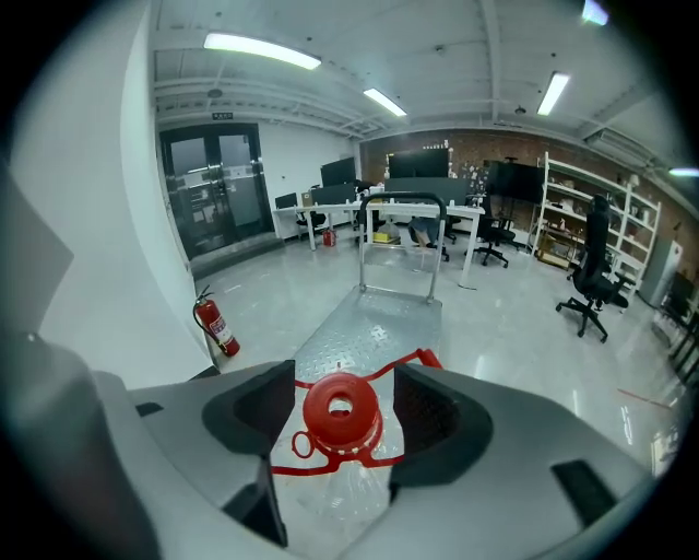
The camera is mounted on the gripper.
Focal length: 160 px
Input: depth check: the spot at pixel x=225, y=302 vs the cart at x=376, y=323, which is farther
Output: The spot at pixel x=225, y=302
Input: Which has more distance from the camera: the spot at pixel x=332, y=319 or the spot at pixel x=310, y=164?
Output: The spot at pixel x=310, y=164
Input: What's the z-distance of the spot at pixel x=243, y=256 from the camera?
Output: 2.68m
